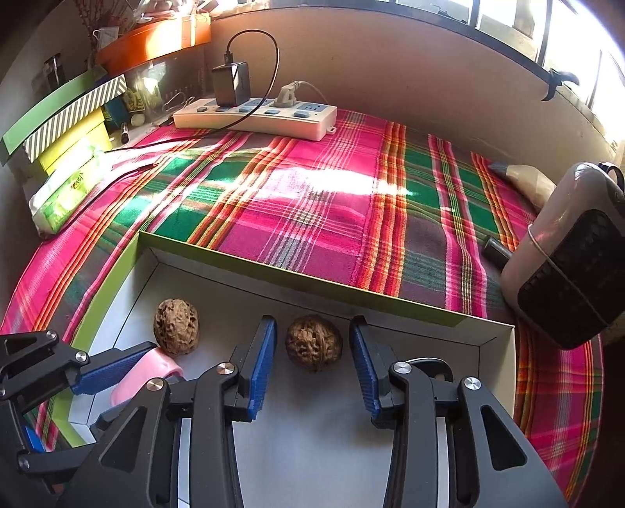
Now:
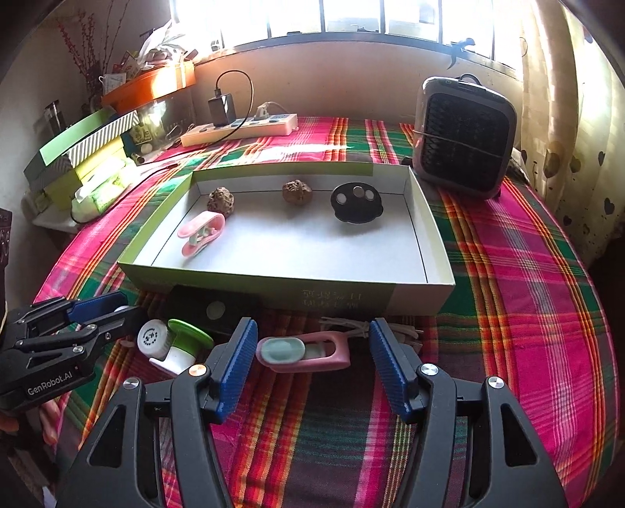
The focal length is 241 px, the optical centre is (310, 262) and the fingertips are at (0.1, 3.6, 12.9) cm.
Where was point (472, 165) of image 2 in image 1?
[572, 313]
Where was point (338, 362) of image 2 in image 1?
out of view
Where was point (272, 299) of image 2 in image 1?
out of view
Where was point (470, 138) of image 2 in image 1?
[593, 284]
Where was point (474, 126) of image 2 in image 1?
[610, 270]
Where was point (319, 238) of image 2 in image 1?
[335, 448]
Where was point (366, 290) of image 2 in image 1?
out of view
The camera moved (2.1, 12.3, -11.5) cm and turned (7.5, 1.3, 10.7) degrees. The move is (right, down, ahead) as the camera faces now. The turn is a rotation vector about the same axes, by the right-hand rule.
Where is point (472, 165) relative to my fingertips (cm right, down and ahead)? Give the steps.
In image 1: (572, 313)
Lens distortion: too large to triangulate
Depth by eye ≈ 20.2 cm
Right of the camera ≈ 17.5 cm
Down from the camera ≈ -10.5 cm
Offset = (right, down, depth) − fingertips = (17.5, -10.5, 20.2) − (0.1, 3.6, 12.9) = (17.4, -14.1, 7.3) cm
Between the fingers? no
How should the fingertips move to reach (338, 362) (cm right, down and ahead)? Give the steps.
In image 1: out of view, so can't triangulate
Depth by eye ≈ 11.4 cm
Right of the camera ≈ 1.4 cm
Down from the camera ≈ 5.0 cm
Offset = (right, down, depth) − fingertips = (1.4, 5.0, 11.4) − (0.1, 3.6, 12.9) = (1.3, 1.4, -1.5) cm
Between the fingers? yes
